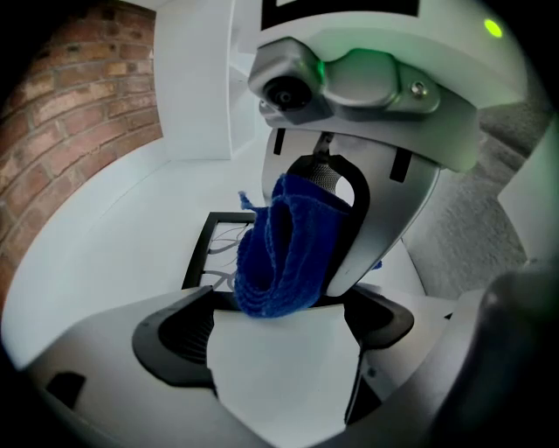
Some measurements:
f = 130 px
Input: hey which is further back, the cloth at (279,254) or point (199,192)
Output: Point (199,192).
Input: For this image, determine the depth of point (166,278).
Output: About 10.7 centimeters.
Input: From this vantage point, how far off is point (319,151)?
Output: About 7.8 centimeters.
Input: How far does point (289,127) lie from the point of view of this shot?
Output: About 8.0 centimeters.
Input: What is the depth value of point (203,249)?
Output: About 12.9 centimeters.
